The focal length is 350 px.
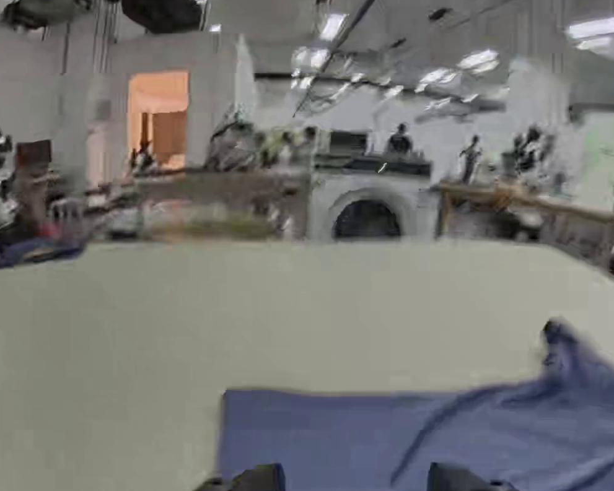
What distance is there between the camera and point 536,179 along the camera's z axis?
3926 mm

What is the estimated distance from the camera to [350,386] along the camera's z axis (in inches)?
16.52

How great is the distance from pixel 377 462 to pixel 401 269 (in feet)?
2.097

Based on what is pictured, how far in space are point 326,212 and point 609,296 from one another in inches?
47.63

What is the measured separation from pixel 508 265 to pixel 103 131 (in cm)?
661.6

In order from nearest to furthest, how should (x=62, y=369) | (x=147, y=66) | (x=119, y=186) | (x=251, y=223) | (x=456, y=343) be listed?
(x=62, y=369), (x=456, y=343), (x=119, y=186), (x=251, y=223), (x=147, y=66)

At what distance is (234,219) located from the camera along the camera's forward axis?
7.024 feet

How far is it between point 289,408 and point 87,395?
26.1 centimetres

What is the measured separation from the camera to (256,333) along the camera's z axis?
1.794ft

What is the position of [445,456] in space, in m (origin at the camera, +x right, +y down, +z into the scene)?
(0.141, 0.216, 0.298)

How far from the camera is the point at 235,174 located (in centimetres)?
165.5

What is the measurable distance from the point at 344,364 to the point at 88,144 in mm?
6272

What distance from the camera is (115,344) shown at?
1.583ft

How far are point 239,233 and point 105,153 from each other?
540.7 cm

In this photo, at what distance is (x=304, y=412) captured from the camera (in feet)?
1.195

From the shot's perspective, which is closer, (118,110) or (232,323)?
(232,323)

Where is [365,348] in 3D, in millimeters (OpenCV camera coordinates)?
(87, 155, 513)

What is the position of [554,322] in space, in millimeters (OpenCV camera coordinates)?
(424, 119, 496)

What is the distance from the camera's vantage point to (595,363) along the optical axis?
0.412m

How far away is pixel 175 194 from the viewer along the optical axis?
164.4cm

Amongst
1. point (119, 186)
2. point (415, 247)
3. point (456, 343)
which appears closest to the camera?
point (456, 343)

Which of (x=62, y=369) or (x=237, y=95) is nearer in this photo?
(x=62, y=369)

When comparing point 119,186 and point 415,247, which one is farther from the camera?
point 119,186
